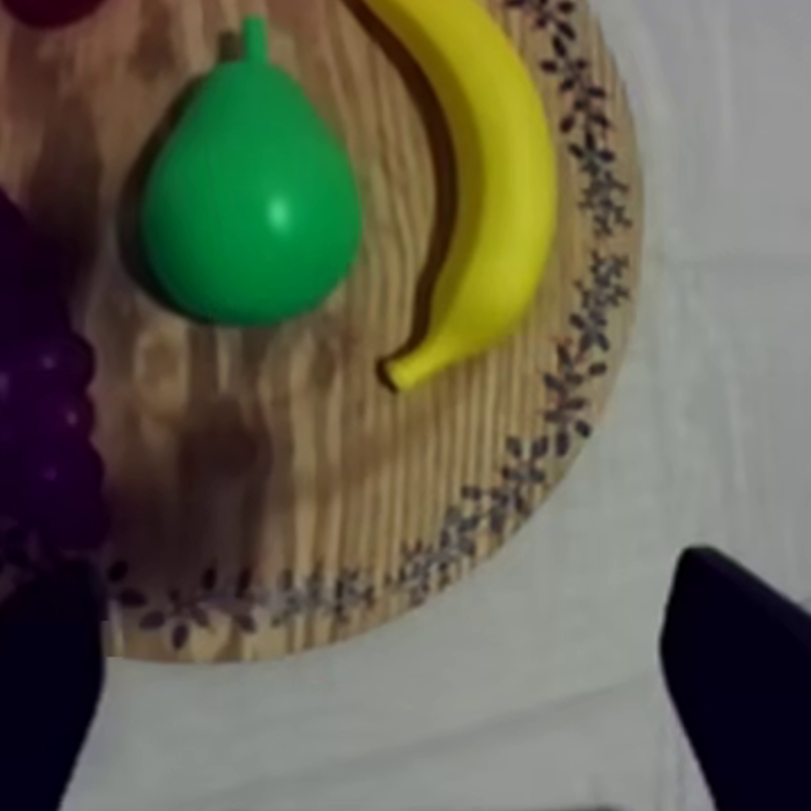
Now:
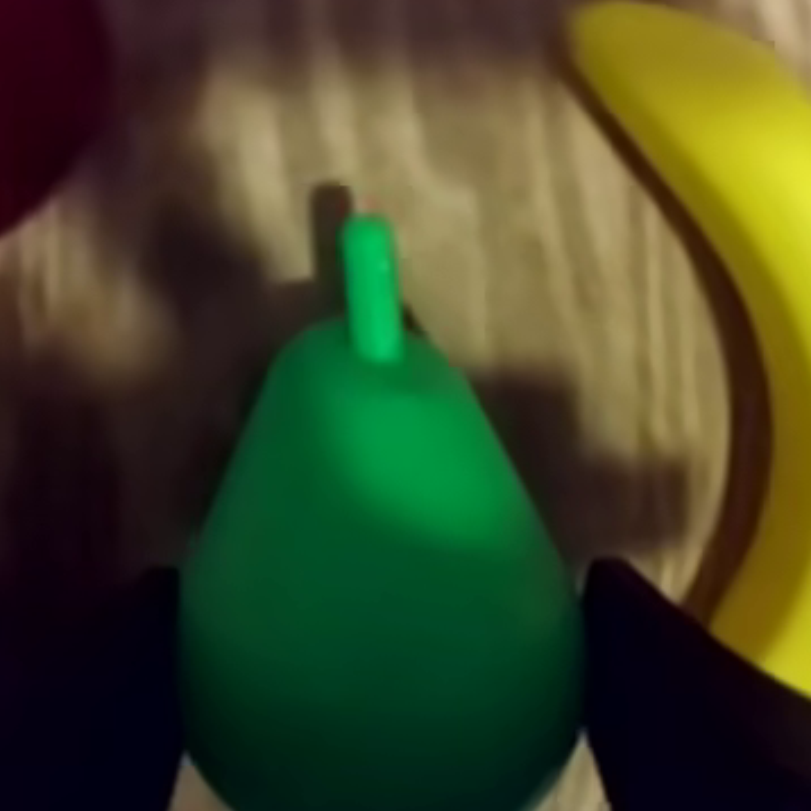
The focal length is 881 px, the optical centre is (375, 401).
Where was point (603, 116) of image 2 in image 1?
[355, 9]
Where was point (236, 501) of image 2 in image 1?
[198, 102]
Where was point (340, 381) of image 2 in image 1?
[245, 63]
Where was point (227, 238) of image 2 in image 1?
[172, 49]
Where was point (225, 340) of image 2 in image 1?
[166, 97]
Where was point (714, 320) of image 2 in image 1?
[417, 109]
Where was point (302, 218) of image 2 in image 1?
[210, 45]
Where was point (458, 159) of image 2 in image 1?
[285, 23]
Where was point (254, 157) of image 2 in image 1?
[188, 13]
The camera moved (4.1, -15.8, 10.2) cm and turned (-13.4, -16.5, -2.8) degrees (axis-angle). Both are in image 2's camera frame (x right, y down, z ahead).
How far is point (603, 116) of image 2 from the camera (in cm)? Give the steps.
In image 1: (355, 9)
Lens distortion: too large to triangulate
Depth by eye ≈ 14.8 cm
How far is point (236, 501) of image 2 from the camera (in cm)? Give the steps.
In image 1: (198, 102)
Lens distortion: too large to triangulate
Depth by eye ≈ 12.0 cm
